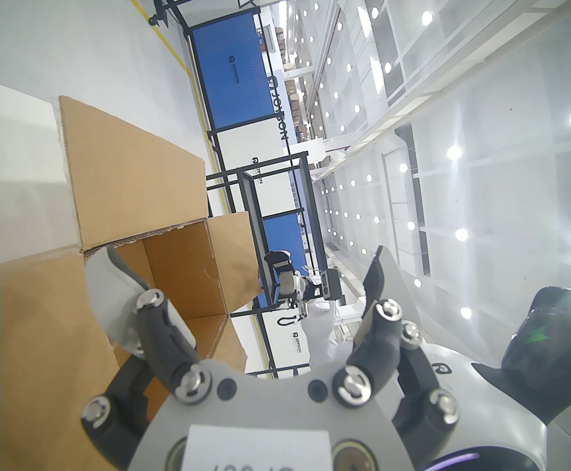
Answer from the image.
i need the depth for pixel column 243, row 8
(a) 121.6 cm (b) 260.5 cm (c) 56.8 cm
b
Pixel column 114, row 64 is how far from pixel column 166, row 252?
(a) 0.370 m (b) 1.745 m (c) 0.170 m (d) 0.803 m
b
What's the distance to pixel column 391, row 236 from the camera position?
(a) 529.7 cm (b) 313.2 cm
a
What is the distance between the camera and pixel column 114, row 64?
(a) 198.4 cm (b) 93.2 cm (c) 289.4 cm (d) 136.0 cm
d
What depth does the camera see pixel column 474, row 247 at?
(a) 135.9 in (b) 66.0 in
a
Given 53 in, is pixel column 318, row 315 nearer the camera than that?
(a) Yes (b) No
a
